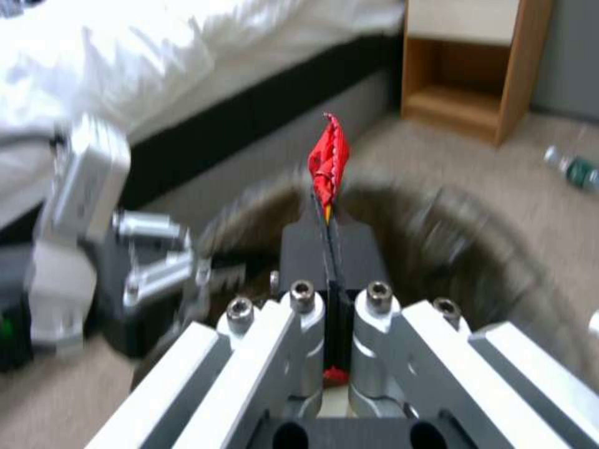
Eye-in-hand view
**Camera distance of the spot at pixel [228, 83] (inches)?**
28.5 inches or so.

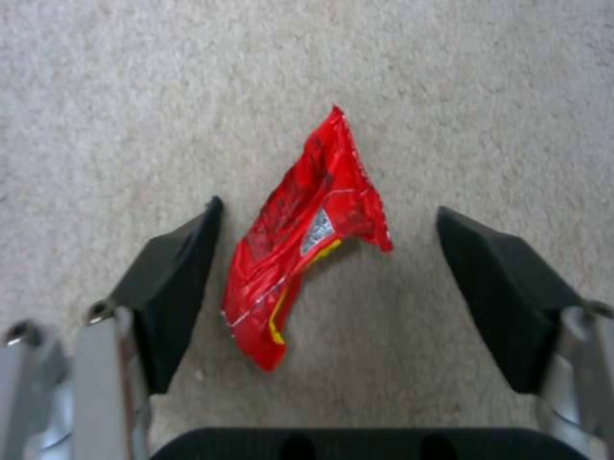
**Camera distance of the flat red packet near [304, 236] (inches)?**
4.2 inches or so.

